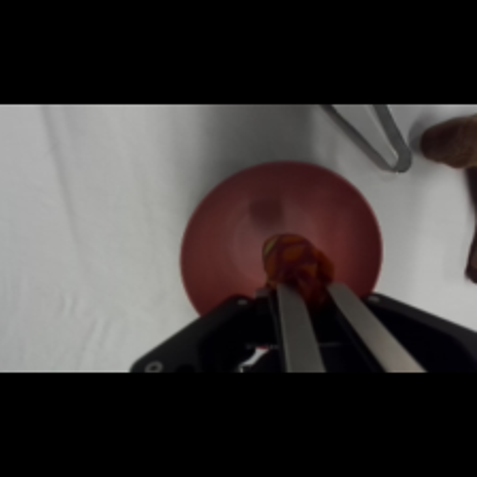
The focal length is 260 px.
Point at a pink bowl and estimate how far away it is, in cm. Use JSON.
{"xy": [237, 237], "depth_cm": 27.4}
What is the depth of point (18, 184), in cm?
25.9
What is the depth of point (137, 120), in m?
0.24
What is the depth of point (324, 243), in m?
0.27
